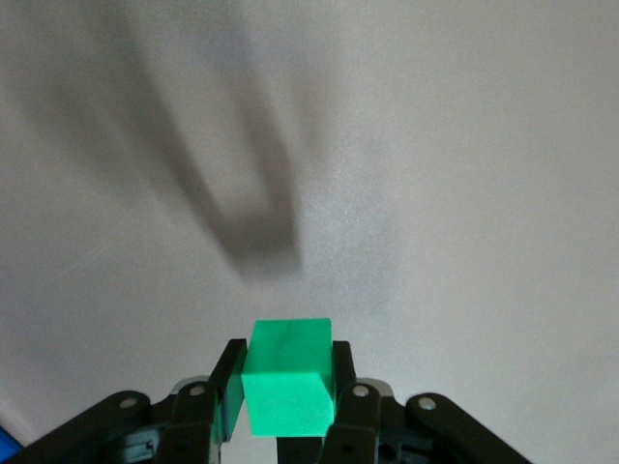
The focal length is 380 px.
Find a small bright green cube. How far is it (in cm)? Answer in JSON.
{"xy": [286, 377], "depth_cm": 13.2}
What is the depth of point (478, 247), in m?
0.223
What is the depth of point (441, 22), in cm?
15.6
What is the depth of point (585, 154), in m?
0.196
